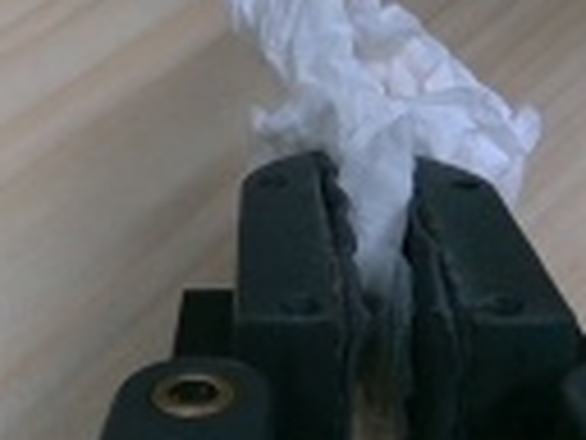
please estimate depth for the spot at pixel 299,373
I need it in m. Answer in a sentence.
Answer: The z-distance from the camera to the spot at pixel 299,373 is 0.080 metres.
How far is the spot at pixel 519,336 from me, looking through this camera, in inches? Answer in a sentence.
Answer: The distance between the lens and the spot at pixel 519,336 is 3.1 inches.
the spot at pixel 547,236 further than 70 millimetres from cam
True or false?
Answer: True
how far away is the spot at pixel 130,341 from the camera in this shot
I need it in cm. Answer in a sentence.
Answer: Looking through the camera, the spot at pixel 130,341 is about 13.8 centimetres away.
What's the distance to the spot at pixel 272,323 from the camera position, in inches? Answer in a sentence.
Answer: From where the picture was taken, the spot at pixel 272,323 is about 3.1 inches away.
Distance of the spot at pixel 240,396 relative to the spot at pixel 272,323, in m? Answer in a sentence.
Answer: The 3D distance between the spot at pixel 272,323 and the spot at pixel 240,396 comes to 0.009 metres.
